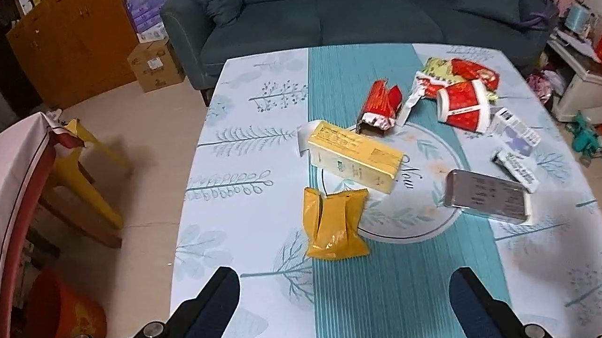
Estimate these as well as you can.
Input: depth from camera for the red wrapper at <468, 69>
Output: Around 46.3 cm.
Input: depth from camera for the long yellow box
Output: The camera is 33.4 cm from the long yellow box.
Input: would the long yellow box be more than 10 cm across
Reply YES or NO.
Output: NO
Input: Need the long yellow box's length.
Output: My estimate is 11.3 cm.
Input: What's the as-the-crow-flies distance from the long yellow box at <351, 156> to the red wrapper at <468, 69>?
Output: About 31.7 cm apart.
